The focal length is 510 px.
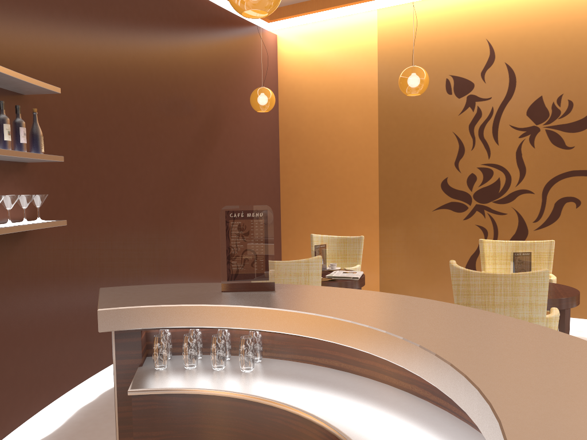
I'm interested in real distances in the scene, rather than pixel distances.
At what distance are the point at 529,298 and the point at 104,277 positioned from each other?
3.31 meters

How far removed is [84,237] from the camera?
403 cm

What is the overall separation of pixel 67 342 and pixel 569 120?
17.7ft

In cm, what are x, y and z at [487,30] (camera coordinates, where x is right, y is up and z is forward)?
(225, 220, 590)

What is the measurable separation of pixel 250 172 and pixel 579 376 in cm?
572

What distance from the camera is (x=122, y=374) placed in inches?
87.8

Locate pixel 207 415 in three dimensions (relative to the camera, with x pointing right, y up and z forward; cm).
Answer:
(-33, -76, 199)

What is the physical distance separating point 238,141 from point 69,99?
2.83 meters

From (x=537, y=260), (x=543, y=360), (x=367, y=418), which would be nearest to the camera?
(x=543, y=360)

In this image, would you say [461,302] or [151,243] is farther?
[151,243]

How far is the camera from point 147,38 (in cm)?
492

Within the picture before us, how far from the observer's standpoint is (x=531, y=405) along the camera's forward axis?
1.12 metres

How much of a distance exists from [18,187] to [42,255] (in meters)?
0.52

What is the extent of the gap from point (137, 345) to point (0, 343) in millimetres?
1404

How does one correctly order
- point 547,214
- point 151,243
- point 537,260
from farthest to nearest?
point 547,214 → point 537,260 → point 151,243

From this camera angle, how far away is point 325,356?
7.17 feet

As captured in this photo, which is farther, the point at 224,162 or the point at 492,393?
the point at 224,162

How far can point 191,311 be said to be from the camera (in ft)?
7.17

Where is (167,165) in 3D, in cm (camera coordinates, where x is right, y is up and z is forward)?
(-130, 56, 524)

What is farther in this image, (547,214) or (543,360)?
(547,214)

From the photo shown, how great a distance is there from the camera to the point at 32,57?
11.3ft

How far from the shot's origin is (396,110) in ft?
21.3

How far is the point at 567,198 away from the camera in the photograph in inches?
220
